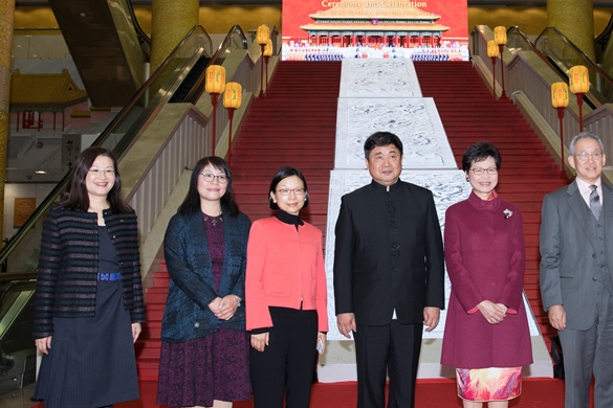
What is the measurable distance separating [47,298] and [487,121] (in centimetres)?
901

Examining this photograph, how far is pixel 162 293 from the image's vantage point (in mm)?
6844

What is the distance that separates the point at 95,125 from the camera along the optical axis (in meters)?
20.9

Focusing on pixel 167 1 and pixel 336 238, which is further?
pixel 167 1

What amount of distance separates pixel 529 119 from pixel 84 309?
907cm

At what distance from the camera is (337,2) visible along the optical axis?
19088 mm

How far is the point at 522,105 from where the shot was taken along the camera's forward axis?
11.7m

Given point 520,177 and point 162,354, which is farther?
point 520,177

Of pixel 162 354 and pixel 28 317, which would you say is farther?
pixel 28 317

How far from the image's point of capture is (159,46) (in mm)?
18096

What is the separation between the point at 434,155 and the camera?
31.8ft

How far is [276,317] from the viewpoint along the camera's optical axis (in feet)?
11.5

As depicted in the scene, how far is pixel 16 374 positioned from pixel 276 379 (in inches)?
136

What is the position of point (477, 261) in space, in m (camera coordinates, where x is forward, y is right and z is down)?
(3.51, 0.82, 0.27)

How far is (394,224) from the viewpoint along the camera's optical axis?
11.7 feet

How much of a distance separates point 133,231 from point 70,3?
13.3m

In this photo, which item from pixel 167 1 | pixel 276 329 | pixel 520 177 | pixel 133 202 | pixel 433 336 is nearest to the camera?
pixel 276 329

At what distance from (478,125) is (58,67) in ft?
49.9

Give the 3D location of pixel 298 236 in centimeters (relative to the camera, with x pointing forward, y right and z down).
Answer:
(353, -4, 15)

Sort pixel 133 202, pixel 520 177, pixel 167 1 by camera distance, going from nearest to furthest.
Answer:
pixel 133 202
pixel 520 177
pixel 167 1

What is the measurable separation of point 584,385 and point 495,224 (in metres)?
0.90

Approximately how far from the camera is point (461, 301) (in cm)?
355

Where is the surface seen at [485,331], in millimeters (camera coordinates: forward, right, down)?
(3523, 860, 611)
